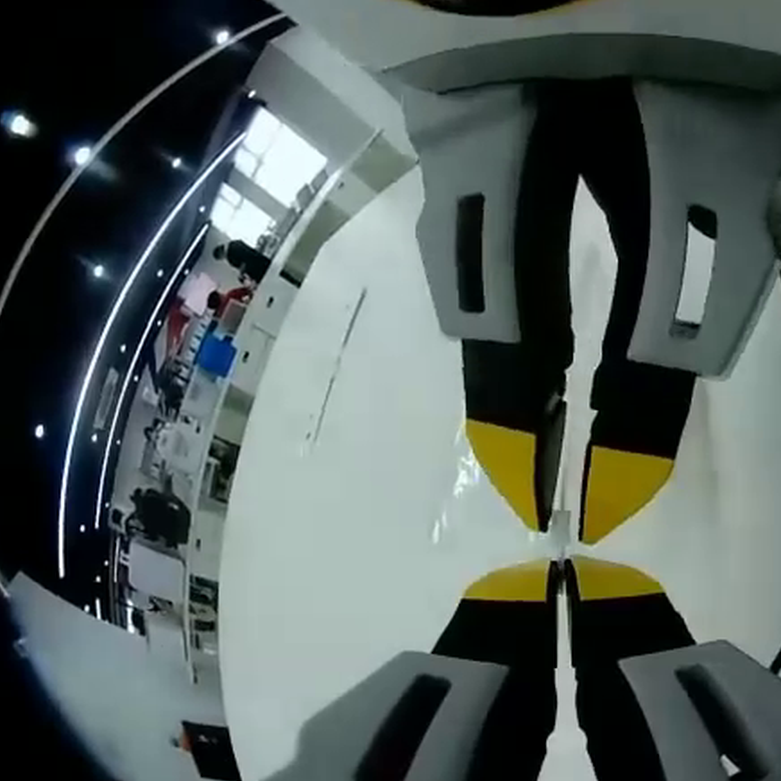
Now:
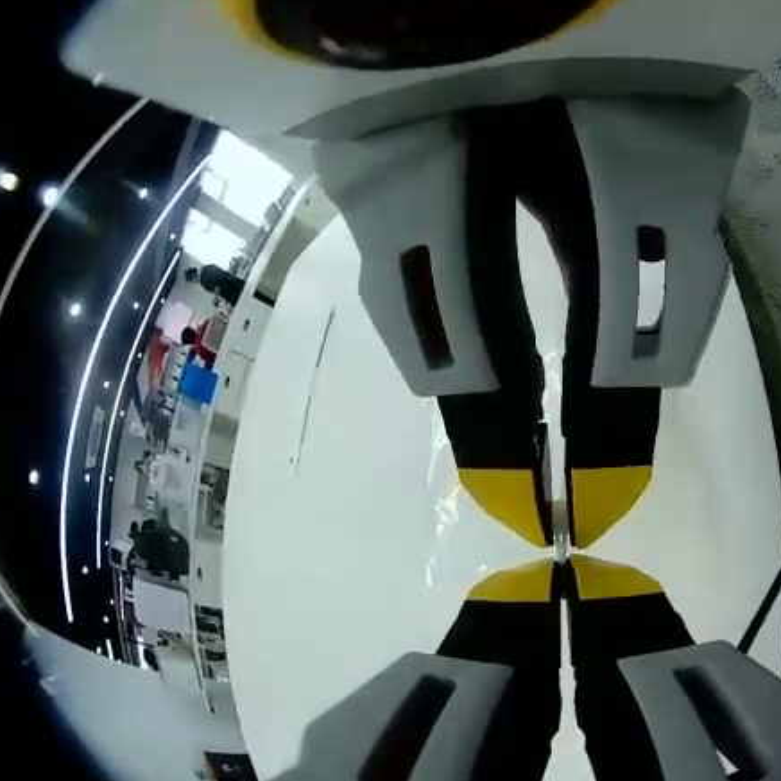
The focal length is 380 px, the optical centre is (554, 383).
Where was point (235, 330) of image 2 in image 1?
[258, 306]
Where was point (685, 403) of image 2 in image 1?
[719, 415]
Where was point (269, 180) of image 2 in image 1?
[304, 162]
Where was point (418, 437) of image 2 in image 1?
[438, 428]
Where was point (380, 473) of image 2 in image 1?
[398, 460]
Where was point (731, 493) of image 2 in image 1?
[758, 508]
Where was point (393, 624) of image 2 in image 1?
[395, 613]
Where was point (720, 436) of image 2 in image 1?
[752, 449]
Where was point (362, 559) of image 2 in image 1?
[370, 545]
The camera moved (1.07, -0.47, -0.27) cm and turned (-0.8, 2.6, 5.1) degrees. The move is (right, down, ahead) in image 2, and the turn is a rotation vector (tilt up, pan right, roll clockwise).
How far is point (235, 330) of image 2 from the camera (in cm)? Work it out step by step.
Match in image 1: (258, 306)
Lens distortion: too large to triangulate
Depth ≈ 180.1 cm
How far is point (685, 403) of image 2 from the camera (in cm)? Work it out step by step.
Match in image 1: (719, 415)
Lens distortion: too large to triangulate
Depth ≈ 21.0 cm
